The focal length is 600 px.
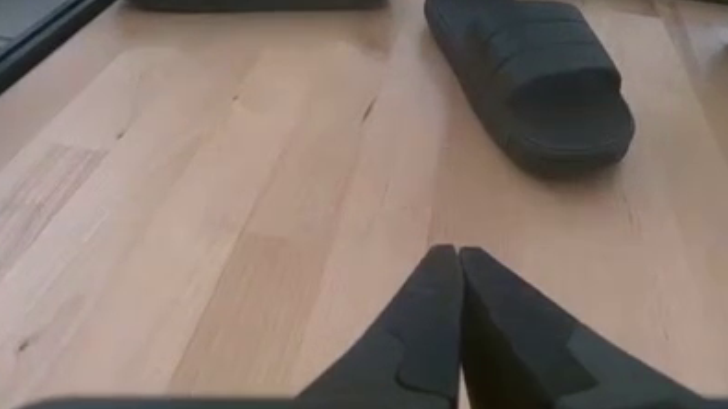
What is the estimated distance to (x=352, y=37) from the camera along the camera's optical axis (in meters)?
0.470

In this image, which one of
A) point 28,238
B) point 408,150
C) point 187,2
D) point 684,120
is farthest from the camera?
point 187,2

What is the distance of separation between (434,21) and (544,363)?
412 millimetres

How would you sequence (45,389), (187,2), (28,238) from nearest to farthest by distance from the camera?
1. (45,389)
2. (28,238)
3. (187,2)

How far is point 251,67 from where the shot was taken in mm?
428

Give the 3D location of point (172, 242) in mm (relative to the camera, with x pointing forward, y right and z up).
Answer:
(305, -94, -18)

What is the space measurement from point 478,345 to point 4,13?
2503mm

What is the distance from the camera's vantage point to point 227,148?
0.360m

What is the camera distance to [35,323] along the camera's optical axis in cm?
27.1

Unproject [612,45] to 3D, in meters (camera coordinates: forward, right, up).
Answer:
(0.490, 0.209, 0.134)

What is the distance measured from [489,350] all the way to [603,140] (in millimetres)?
288

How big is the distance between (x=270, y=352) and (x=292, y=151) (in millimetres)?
135

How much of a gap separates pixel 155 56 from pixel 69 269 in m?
0.196

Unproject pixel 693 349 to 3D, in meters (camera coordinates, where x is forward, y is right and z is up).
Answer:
(0.273, 0.153, -0.067)

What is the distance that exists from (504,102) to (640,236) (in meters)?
0.111

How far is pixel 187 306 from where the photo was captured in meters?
0.279

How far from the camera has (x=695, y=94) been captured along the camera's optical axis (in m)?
0.438

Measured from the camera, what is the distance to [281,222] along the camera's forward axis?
0.318 m

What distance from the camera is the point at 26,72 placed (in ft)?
1.361

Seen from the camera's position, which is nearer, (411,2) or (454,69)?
(454,69)

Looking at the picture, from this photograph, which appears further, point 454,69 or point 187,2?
point 187,2

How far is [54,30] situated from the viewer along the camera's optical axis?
1.465ft
